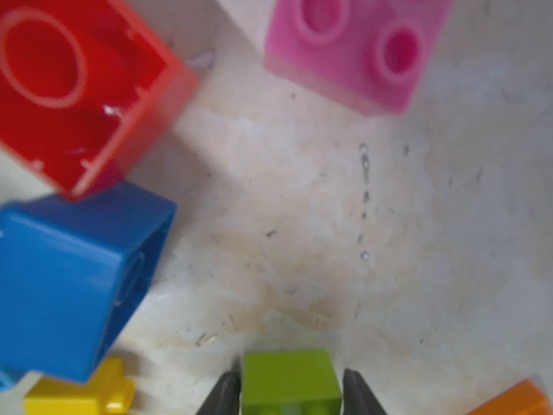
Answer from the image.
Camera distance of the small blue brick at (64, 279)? 4.9 cm
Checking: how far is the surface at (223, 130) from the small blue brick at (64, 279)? 4.5 cm
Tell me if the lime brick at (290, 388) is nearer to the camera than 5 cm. No
